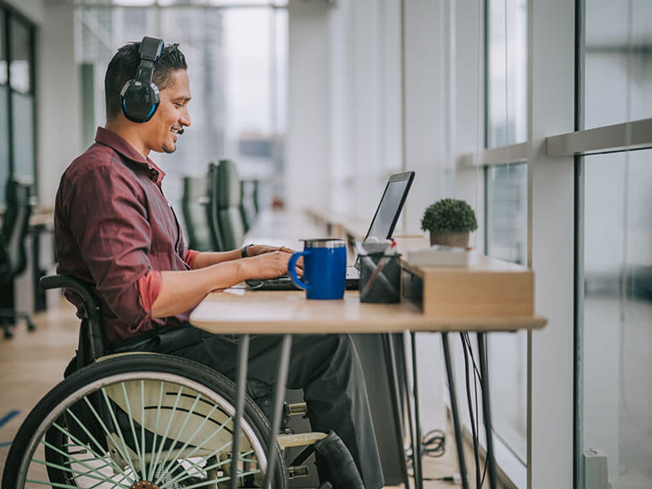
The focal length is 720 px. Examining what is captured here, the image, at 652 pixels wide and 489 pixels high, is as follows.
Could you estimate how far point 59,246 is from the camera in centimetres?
165

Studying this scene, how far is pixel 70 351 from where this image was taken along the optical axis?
4.58 m

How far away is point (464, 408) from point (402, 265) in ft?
5.80

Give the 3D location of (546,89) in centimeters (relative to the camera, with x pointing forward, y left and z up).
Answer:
(182, -56, 40)

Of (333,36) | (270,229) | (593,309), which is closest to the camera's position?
(593,309)

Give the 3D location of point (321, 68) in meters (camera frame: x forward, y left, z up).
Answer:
(9.48, 0.06, 2.33)

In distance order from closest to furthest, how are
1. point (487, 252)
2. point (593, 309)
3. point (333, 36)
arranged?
point (593, 309), point (487, 252), point (333, 36)

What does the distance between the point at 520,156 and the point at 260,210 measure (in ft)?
26.7

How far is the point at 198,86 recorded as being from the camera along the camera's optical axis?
9.54 metres

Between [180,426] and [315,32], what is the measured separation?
851cm

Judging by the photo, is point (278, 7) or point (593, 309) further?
point (278, 7)

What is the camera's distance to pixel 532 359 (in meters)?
1.85

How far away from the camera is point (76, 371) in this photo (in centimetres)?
150

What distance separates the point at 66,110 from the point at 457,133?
7294 millimetres

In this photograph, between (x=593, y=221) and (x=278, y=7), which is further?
(x=278, y=7)

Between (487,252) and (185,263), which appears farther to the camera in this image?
(487,252)

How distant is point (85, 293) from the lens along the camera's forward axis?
1.58m

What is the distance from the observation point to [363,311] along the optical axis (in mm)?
1329

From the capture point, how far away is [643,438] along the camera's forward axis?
1598 mm

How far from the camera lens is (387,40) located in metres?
4.19

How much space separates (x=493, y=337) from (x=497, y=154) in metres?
1.45

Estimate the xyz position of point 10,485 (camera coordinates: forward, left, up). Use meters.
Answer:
(1.46, 0.64, -0.49)

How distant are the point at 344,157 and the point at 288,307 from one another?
6.93 m
